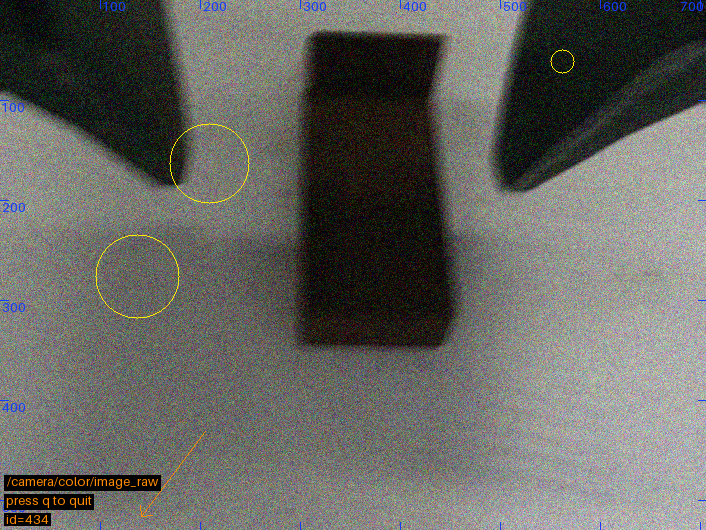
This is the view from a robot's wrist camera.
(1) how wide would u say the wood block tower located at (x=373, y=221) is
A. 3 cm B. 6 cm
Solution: A
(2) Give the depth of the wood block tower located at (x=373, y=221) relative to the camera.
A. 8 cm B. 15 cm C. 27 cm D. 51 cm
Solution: B
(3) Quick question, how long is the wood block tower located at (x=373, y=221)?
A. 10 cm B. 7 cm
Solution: B
